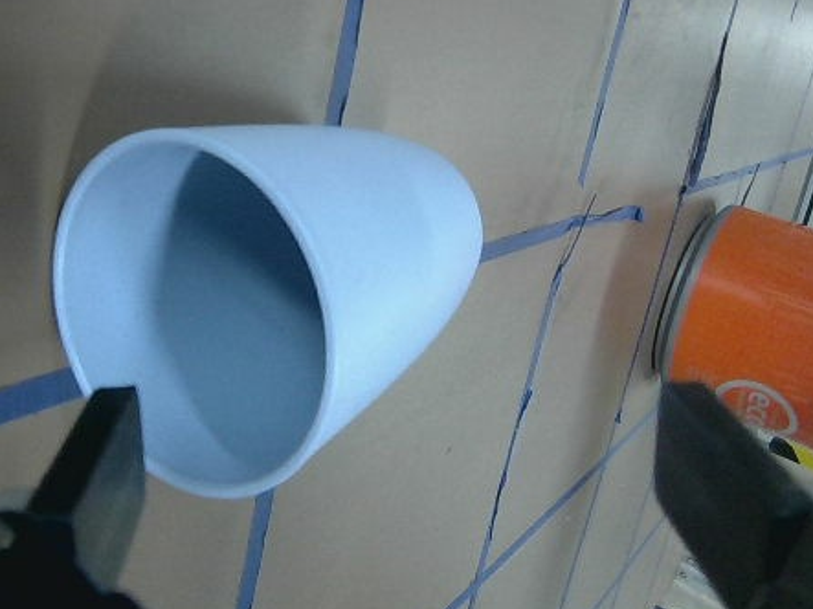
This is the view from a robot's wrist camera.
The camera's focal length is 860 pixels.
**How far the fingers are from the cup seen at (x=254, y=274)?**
roughly 10.0 centimeters

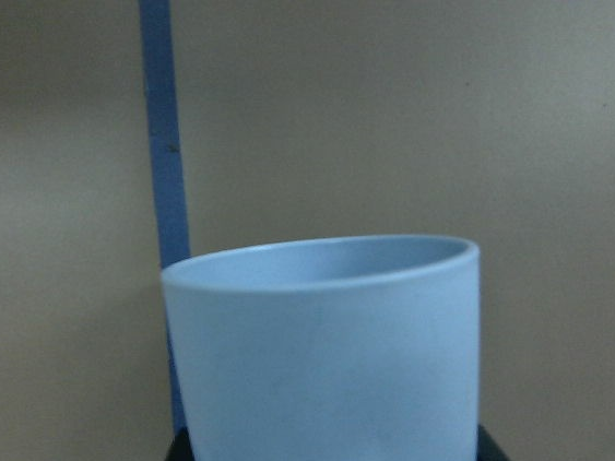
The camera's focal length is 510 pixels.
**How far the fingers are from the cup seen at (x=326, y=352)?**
roughly 7.1 centimeters

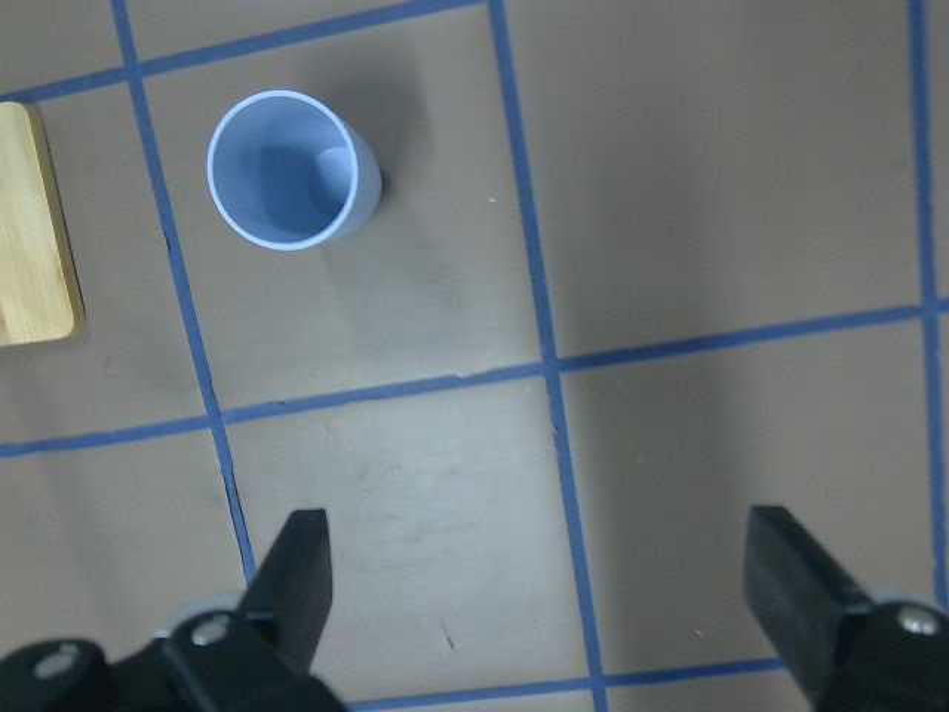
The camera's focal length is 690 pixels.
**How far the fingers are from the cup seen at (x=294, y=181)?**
roughly 34.4 centimeters

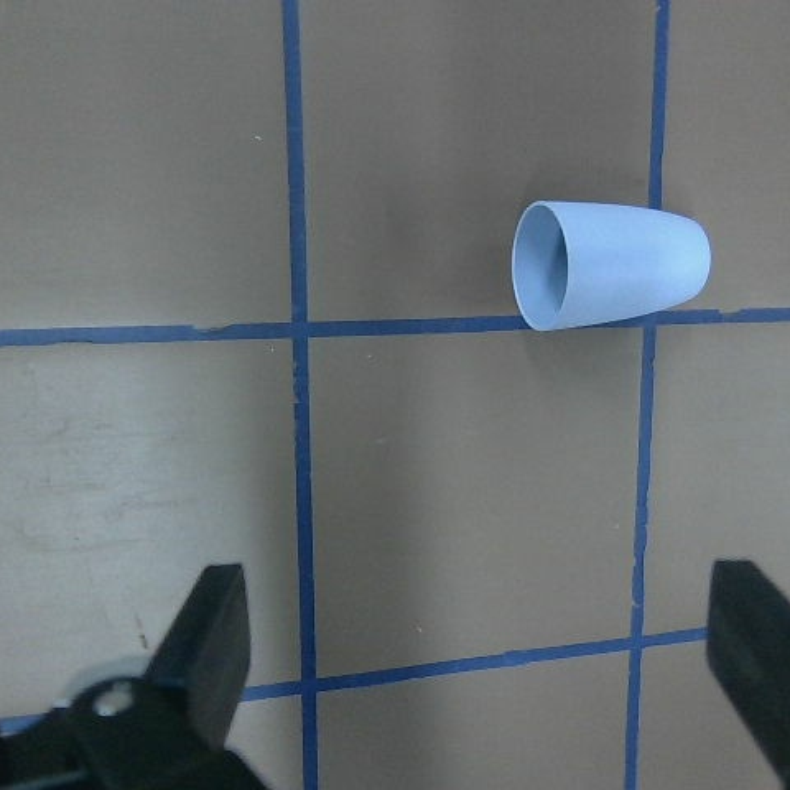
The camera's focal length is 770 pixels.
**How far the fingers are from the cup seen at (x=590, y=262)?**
roughly 30.7 centimeters

